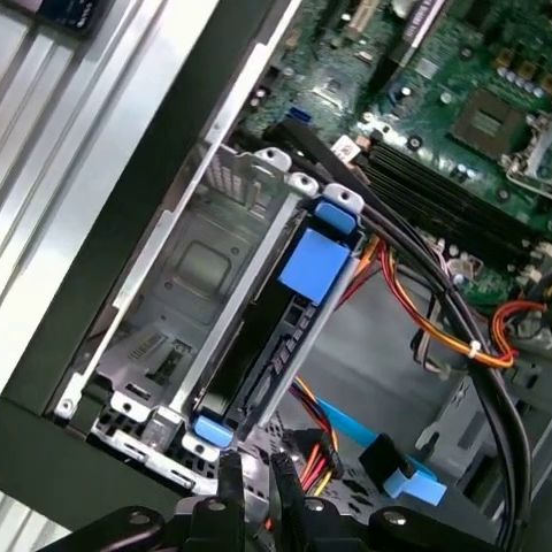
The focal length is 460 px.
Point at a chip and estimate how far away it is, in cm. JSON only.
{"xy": [490, 125], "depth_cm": 32.6}
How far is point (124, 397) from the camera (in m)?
0.195
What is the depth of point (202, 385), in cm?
20.0
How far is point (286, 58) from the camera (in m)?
0.327
